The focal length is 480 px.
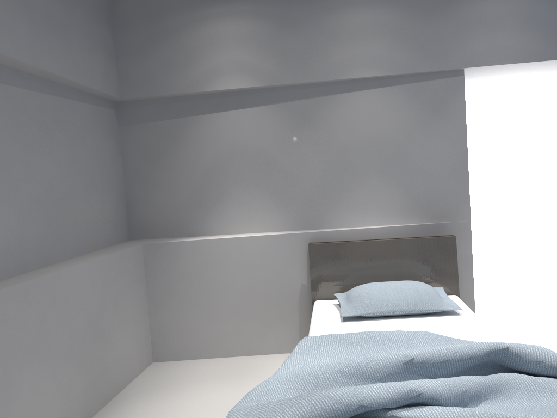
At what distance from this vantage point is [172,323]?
3.61 metres

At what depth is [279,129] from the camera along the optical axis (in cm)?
367

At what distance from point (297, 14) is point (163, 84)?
1120 millimetres

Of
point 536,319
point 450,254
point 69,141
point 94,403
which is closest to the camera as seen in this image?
point 94,403

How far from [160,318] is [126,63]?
6.36ft

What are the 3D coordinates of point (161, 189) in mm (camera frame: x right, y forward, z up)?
(-922, 3811, 157)

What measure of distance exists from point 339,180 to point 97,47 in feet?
6.43

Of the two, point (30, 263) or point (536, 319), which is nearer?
point (30, 263)

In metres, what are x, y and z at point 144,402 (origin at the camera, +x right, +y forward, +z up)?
(-0.82, 2.96, -1.19)

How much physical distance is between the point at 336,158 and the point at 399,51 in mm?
885

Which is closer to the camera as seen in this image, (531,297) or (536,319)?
(536,319)

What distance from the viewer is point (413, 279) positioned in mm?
3397

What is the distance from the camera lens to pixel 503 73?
3773 mm

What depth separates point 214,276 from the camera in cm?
358

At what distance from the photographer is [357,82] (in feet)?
11.7

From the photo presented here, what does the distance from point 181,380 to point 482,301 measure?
2.94 meters

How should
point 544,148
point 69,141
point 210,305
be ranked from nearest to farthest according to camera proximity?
point 69,141 → point 210,305 → point 544,148

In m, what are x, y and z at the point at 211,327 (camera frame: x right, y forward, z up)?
(-0.50, 3.61, -0.89)

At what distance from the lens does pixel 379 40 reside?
11.4ft

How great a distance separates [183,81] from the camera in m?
3.63

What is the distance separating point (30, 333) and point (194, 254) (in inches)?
54.5

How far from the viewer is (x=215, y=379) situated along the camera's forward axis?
127 inches

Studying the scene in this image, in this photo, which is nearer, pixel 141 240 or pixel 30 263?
pixel 30 263
